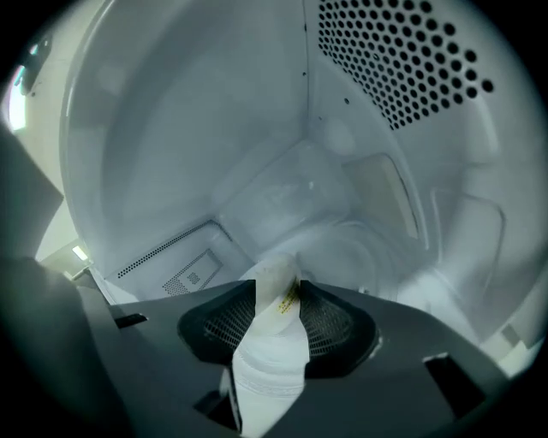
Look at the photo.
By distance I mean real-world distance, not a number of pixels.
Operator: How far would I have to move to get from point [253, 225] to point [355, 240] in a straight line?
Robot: 22.1 centimetres
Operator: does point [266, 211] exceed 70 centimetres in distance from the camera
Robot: Nope
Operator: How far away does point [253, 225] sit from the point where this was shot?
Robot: 30.8 centimetres
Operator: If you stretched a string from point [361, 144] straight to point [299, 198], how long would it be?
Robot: 19.0 centimetres
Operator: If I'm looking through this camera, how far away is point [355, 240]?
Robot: 15.1 centimetres
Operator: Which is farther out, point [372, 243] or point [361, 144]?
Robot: Point [372, 243]
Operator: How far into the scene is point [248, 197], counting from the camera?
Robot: 28.4 centimetres
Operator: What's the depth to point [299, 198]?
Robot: 26.3 centimetres
